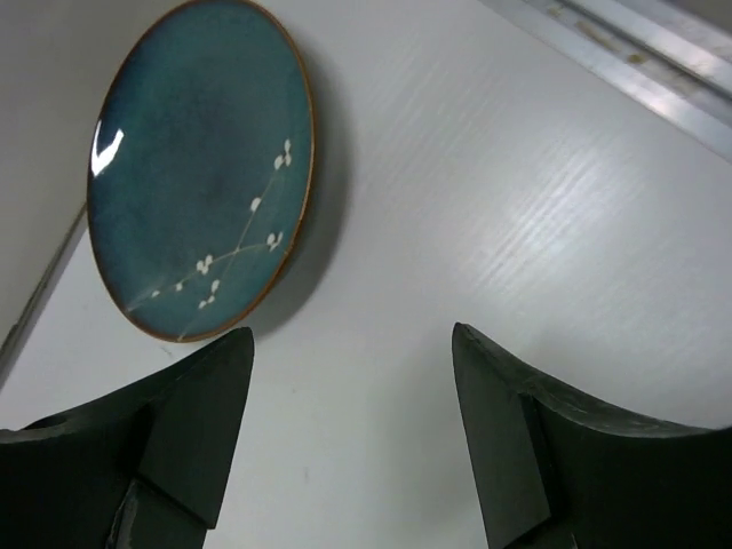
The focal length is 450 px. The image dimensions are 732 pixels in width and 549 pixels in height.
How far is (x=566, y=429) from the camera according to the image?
0.217ft

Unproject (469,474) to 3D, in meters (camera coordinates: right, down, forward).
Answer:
(0.047, 0.091, 0.209)

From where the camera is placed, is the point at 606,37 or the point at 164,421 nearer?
the point at 164,421

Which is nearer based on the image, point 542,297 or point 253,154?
point 542,297

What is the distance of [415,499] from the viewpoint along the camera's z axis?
0.22 m

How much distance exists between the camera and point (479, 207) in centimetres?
21.3

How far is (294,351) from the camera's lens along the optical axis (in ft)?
0.87

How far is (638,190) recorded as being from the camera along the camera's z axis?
0.591 feet

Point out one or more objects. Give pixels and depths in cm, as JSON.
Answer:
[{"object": "silvery metal rail", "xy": [641, 57], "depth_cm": 18.5}]

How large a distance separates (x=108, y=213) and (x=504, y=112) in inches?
11.09

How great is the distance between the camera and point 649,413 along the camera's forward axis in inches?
6.88

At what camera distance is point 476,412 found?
119 millimetres

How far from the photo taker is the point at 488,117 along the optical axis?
0.21 meters

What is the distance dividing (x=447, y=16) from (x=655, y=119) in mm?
112

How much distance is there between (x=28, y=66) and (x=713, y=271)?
17.12 inches

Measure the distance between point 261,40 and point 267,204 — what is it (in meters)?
0.09

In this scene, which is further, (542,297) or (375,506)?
(375,506)

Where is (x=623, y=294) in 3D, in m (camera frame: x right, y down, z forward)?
(0.103, 0.007, 0.181)
